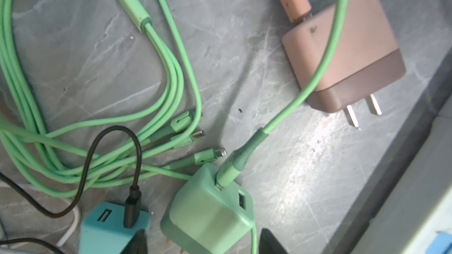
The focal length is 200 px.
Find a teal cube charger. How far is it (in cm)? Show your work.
Position in the image: (208, 220)
Edge pixels: (183, 249), (236, 183)
Apparent size = √((236 − 183)² + (249 − 183)²) = 85 px
True size ≈ 4.9 cm
Depth = focal length × true size ÷ apparent size = 200 × 4.9 ÷ 85 = 11.5 cm
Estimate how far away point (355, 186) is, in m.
0.138
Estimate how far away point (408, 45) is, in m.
0.119
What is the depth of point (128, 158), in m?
0.131
